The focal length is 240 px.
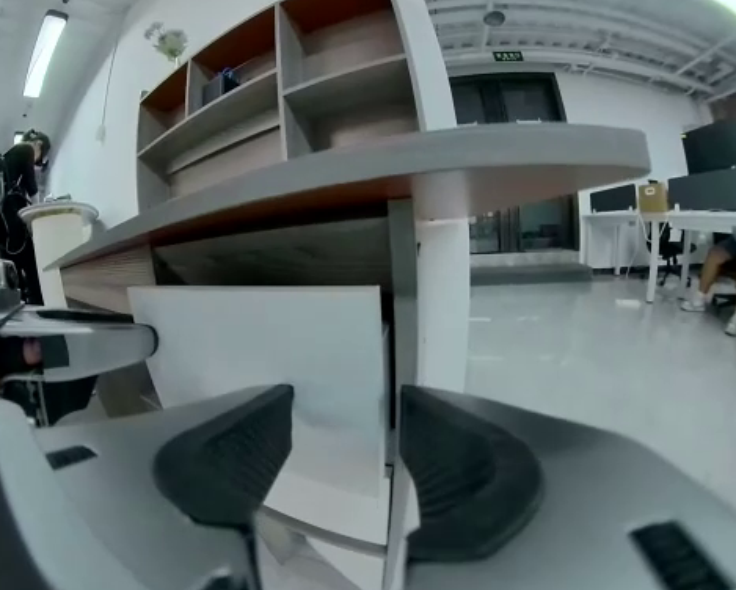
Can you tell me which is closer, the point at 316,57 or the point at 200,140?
the point at 316,57

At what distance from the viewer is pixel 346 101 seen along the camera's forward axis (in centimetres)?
24.9

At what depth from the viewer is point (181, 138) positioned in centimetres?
29.9

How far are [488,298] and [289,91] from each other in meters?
1.653

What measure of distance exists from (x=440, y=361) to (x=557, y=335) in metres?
1.002

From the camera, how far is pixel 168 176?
390 millimetres

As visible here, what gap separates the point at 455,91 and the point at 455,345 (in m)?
2.274

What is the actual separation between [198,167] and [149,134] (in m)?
0.176

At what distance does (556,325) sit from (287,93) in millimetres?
1424

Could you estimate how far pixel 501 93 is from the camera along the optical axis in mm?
1490

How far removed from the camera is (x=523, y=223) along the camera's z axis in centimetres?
180.3

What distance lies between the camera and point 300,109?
25.2cm

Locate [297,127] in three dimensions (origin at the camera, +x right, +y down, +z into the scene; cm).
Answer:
(-9.3, -22.9, 26.8)

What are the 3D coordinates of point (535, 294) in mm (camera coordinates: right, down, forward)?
(1166, 13, 1494)

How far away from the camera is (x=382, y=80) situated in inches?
8.40

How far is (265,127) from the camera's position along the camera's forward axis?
0.999ft

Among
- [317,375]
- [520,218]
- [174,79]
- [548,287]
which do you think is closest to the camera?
[317,375]

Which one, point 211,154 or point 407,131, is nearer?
point 407,131

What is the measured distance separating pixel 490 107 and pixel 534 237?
1.167 meters

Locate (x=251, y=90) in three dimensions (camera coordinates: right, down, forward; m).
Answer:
(-0.155, -0.282, 0.233)

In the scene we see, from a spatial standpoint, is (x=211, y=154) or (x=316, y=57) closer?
(x=316, y=57)

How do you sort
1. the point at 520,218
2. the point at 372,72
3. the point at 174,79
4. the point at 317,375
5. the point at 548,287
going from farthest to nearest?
the point at 520,218
the point at 548,287
the point at 174,79
the point at 372,72
the point at 317,375

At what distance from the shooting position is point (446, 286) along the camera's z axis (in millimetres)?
352
